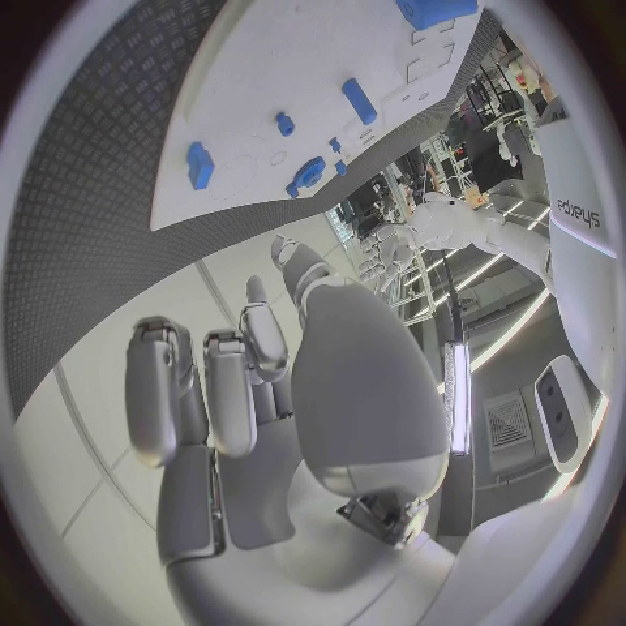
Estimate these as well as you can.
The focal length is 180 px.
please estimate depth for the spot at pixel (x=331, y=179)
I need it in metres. 0.415 m.
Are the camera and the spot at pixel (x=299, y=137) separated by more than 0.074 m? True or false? True
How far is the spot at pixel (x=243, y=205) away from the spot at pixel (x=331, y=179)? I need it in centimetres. ~27.3 cm
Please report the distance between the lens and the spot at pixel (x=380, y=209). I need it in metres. I'd estimate 1.687 m.
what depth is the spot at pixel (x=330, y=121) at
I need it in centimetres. I'd say 17.6 cm.
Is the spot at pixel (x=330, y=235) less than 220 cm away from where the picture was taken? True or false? True
